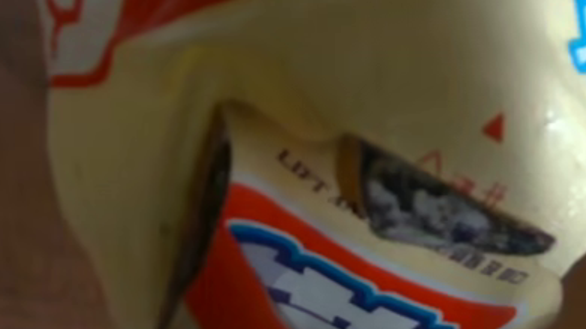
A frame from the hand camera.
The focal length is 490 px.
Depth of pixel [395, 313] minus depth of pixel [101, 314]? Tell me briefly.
Just about -29.9 cm.
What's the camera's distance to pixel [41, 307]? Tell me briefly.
Estimated at 34.2 cm.
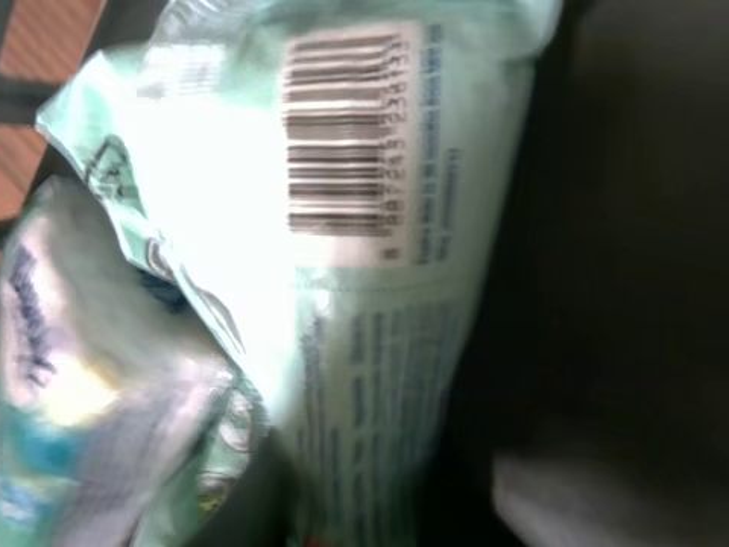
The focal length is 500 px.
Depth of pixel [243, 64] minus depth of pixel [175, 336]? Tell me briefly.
Just about -2.6 cm.
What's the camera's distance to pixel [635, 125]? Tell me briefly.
Estimated at 7.2 cm.
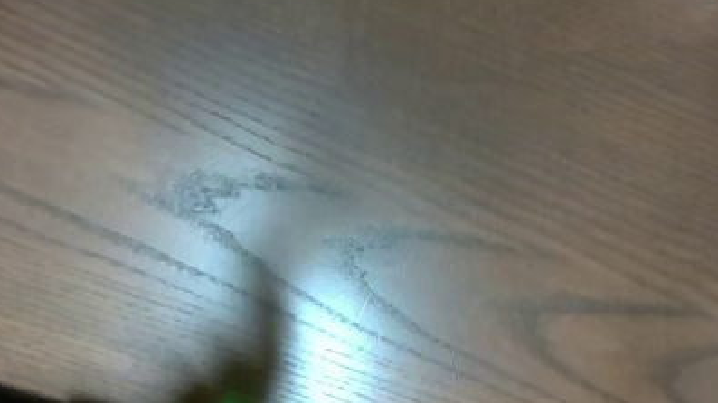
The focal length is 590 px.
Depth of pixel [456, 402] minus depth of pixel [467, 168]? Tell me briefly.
Just about 4.9 cm.
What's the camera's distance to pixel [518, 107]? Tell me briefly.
Estimated at 30.7 cm.
